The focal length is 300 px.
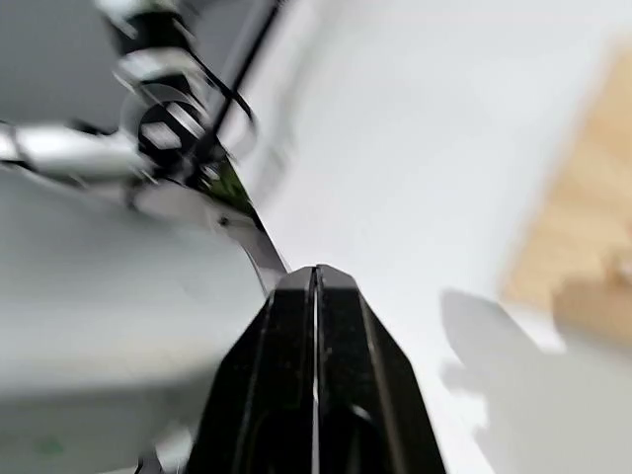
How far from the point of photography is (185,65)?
0.26 meters

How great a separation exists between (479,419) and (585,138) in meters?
0.15

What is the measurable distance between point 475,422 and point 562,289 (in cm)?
7.8

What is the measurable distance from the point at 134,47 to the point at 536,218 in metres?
0.32

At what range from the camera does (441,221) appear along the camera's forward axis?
198 mm

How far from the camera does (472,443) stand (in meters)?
0.15

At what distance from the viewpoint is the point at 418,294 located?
0.645 ft

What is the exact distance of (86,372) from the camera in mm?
147

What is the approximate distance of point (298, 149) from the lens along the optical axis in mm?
365

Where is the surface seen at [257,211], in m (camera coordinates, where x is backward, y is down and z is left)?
(-0.403, -0.057, 0.079)

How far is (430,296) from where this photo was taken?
0.19m

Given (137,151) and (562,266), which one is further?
(137,151)

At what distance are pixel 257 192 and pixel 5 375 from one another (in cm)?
32.7

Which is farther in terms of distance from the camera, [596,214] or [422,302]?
[422,302]

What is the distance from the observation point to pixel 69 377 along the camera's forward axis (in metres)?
0.14

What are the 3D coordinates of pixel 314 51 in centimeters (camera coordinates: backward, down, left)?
(-40.8, -27.5, 0.1)

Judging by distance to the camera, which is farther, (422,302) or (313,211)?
(313,211)

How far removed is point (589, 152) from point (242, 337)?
0.18 meters

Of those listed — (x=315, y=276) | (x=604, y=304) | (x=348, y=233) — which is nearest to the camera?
(x=315, y=276)

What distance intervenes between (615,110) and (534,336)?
0.12m

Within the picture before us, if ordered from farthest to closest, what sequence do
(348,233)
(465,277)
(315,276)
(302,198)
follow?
(302,198) > (348,233) > (465,277) > (315,276)

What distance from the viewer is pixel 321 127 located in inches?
13.36

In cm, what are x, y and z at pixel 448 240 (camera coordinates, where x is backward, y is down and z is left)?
(-19.1, -0.9, -8.5)
